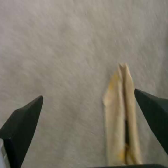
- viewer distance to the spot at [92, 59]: 31.7 cm.
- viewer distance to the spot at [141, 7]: 41.0 cm.
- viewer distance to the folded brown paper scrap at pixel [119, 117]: 23.8 cm.
